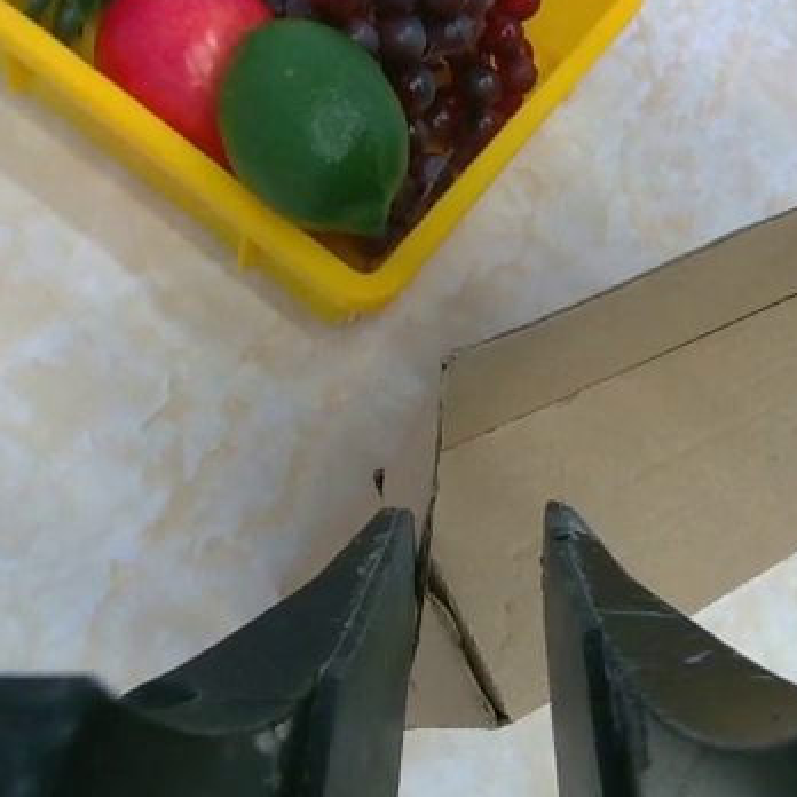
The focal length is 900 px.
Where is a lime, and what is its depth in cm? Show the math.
Position in the image: (314, 124)
Opposite edges: (219, 88), (406, 163)
Apparent size = √((406 - 219)² + (163 - 88)²) = 201 px
Actual size ≈ 7.2 cm
Depth = focal length · actual size / apparent size = 900 · 7.2 / 201 = 32.2 cm
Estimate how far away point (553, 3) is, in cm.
47.3
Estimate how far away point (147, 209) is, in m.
0.396
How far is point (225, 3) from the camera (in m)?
0.348
